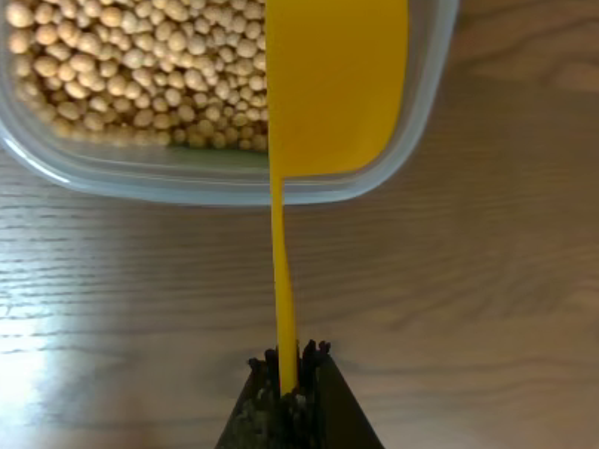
<question>Give me the range from the camera to the spot at pixel 111,68.</question>
<answer>16.2 cm</answer>
<question>How far does the spot at pixel 30,254 lie from the point of view of this shot?</question>
<answer>22.3 cm</answer>
<question>what depth is the spot at pixel 581,199 at</question>
<answer>37.8 cm</answer>
<question>Can you tell me which is farther away, the spot at pixel 521,408 or the spot at pixel 206,372?</question>
<answer>The spot at pixel 521,408</answer>
<question>Please identify which of the spot at pixel 322,402 and the spot at pixel 175,397 is nearest the camera.</question>
<answer>The spot at pixel 322,402</answer>
<question>Report the point-to-point distance between the spot at pixel 111,68 and the spot at pixel 521,408.</question>
<answer>46.9 cm</answer>
